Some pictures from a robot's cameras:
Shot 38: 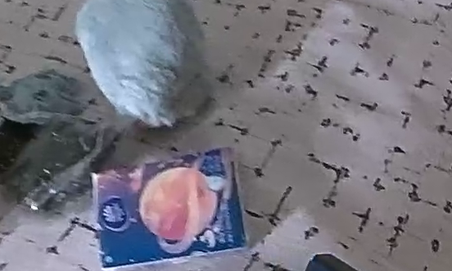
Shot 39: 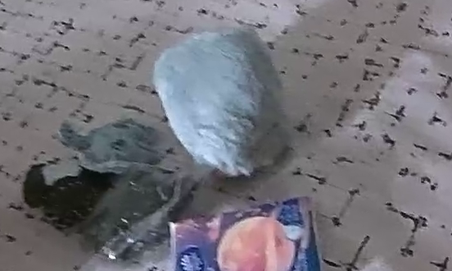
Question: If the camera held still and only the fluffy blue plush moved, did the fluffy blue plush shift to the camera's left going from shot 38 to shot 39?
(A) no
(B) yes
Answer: A

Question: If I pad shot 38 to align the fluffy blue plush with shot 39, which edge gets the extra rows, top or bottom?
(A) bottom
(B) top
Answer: B

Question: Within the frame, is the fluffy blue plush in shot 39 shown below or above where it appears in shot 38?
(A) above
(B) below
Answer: B

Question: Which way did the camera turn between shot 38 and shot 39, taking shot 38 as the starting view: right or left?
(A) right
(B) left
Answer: B

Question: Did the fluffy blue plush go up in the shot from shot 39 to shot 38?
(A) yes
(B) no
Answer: A

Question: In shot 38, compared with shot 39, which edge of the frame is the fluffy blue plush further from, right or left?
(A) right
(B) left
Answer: A

